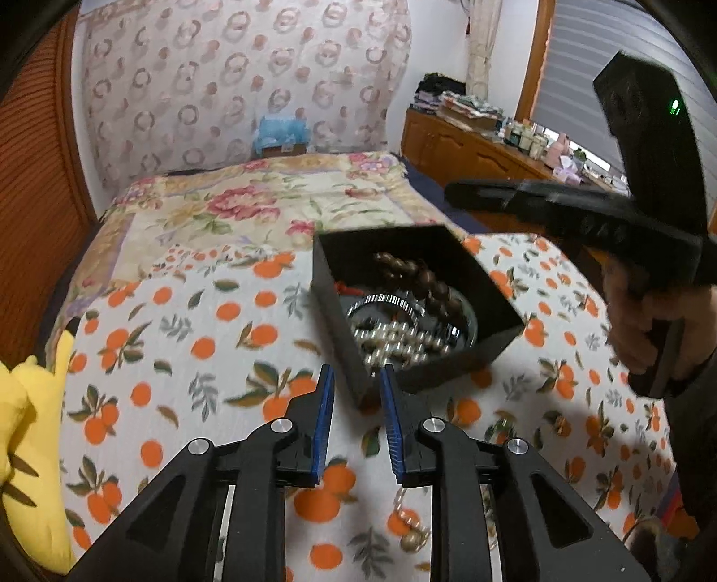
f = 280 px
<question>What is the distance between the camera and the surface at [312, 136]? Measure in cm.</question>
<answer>~170.2 cm.</answer>
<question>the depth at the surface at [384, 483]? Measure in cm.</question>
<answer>~14.8 cm.</answer>
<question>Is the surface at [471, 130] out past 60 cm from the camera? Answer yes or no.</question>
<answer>Yes.</answer>
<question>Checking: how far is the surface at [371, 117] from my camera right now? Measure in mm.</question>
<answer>~1707 mm.</answer>
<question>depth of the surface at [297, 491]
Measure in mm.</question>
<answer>~138 mm.</answer>
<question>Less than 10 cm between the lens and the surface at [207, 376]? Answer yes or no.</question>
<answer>No.</answer>
